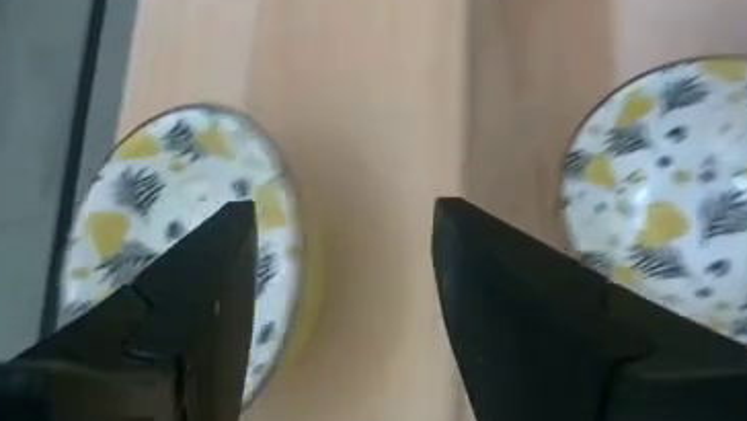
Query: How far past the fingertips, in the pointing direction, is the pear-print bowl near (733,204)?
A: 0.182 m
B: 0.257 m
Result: A
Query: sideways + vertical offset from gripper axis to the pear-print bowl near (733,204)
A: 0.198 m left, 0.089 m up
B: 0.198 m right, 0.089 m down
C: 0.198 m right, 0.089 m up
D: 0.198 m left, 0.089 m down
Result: B
